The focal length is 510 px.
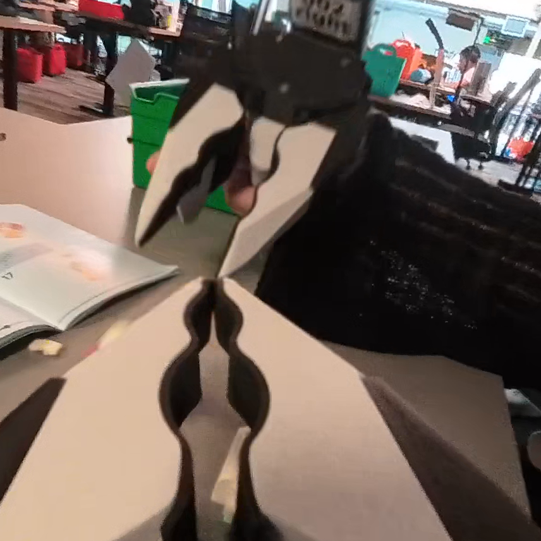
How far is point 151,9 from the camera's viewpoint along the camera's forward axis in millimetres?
4395

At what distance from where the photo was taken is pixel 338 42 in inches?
12.09

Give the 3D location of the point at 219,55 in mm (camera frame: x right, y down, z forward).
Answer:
(-31, -116, 302)

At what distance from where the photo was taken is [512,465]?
282 millimetres

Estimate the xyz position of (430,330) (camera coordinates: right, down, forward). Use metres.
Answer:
(0.111, 0.047, 0.370)

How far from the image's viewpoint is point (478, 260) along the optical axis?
36.5 centimetres

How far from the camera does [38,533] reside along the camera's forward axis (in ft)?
0.200

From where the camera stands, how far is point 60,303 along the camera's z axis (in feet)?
1.006

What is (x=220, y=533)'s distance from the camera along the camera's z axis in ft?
0.631

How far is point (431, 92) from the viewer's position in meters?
4.141

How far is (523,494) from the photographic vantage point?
0.263 metres
